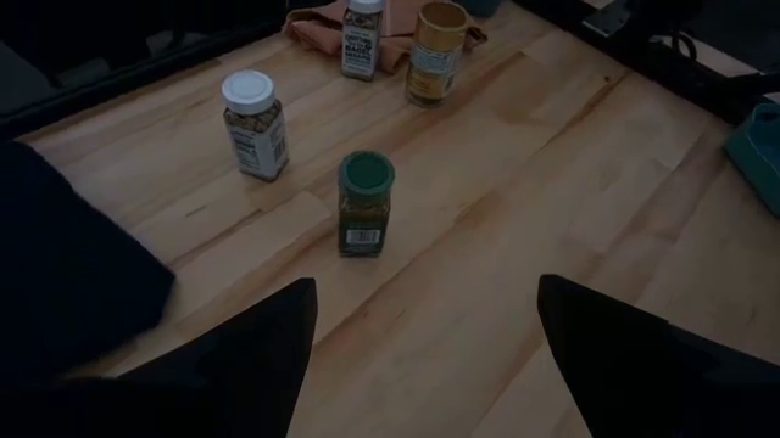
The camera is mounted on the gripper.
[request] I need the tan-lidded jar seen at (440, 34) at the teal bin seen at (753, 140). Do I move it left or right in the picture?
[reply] Right
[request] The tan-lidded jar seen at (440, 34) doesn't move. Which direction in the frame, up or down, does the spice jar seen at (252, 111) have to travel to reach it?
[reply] Up
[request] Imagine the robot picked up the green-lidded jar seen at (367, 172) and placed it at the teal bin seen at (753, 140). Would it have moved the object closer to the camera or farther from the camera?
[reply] Farther
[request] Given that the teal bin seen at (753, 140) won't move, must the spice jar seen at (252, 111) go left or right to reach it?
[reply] Right
